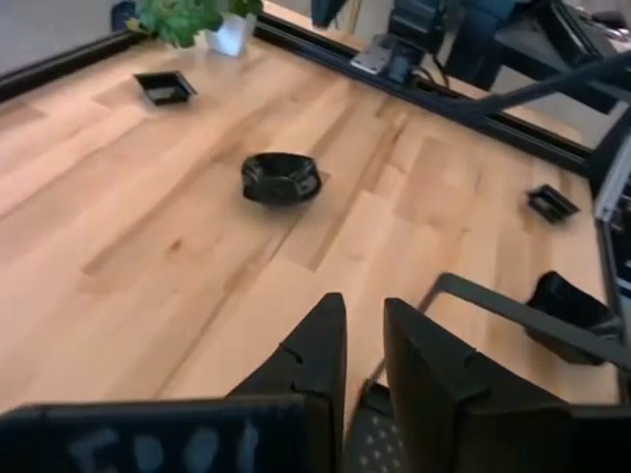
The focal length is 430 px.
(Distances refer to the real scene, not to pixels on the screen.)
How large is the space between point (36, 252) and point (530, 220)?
1.864 feet

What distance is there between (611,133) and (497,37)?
0.42 meters

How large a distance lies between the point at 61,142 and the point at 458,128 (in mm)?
570

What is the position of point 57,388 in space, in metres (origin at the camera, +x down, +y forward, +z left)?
(0.105, 0.298, 0.179)

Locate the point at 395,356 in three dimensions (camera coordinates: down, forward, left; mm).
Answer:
(26, 91, -17)

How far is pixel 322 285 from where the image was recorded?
16.23 inches

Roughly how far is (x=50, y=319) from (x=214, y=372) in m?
0.13

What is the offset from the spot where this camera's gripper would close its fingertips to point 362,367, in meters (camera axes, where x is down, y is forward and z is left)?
(0.091, 0.251, -0.026)

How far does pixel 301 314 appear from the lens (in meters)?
0.38

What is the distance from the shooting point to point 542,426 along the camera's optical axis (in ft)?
0.13

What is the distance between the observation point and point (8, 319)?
12.75 inches

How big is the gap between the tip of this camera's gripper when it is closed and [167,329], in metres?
0.28

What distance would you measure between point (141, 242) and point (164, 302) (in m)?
0.07

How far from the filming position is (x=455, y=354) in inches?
2.88

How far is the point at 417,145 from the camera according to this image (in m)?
0.64

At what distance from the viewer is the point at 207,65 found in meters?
0.66

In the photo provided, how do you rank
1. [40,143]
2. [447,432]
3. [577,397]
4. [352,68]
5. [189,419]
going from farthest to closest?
[352,68], [40,143], [577,397], [447,432], [189,419]

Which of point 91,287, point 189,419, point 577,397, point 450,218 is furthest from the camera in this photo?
point 450,218

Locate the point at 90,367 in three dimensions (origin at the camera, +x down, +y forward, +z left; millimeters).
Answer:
(95, 313, 164)

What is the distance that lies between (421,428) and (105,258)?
36.6 centimetres

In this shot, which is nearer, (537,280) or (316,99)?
(537,280)

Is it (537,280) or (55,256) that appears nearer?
(55,256)

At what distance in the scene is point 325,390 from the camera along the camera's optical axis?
6.2cm

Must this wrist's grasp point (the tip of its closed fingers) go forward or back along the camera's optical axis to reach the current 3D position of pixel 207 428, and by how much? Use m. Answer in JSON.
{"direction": "back", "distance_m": 0.073}

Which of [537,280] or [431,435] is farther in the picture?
[537,280]

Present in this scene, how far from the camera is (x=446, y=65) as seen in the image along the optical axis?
3.444 ft

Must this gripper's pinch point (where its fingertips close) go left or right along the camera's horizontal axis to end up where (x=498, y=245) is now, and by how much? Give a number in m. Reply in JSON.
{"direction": "right", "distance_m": 0.211}
